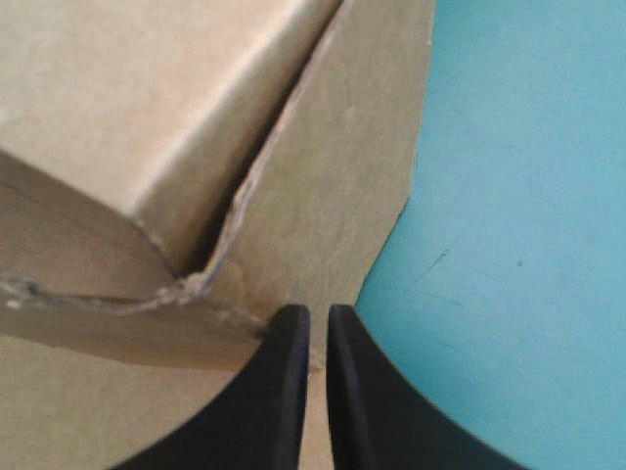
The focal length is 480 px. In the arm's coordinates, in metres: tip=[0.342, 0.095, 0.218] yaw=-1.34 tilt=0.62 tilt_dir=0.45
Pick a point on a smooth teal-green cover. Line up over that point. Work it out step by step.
Smooth teal-green cover: at (492, 298)
Spot straight below the gripper: (353, 336)
Error right in the picture ≈ 0.071 m
Error up in the picture ≈ 0.021 m
Picture right, in the arm's axes = (cos(yaw), sin(yaw)) = (cos(-1.34), sin(-1.34)) = (0.229, -0.973)
Picture up, in the arm's axes = (-sin(yaw), cos(yaw)) = (0.973, 0.229)
Move = error right * picture right + error up * picture up = 0.071 * (0.229, -0.973) + 0.021 * (0.973, 0.229) = (0.037, -0.064) m
Target = tip + move = (0.342, 0.095) + (0.037, -0.064) = (0.379, 0.031) m
Distance to move = sqrt(0.037^2 + (-0.064)^2) = 0.074 m
Lined up before the move (within 0.02 m)? 0.074 >= 0.02, so no
